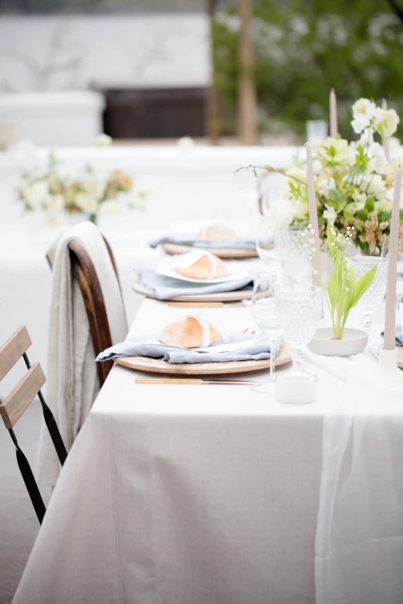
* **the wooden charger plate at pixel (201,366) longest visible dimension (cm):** 30.4
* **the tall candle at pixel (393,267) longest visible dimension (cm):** 31.7
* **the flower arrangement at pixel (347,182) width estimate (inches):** 12.6
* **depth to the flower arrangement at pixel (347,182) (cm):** 268.4
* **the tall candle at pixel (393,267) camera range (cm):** 214.7
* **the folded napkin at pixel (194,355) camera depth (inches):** 86.9
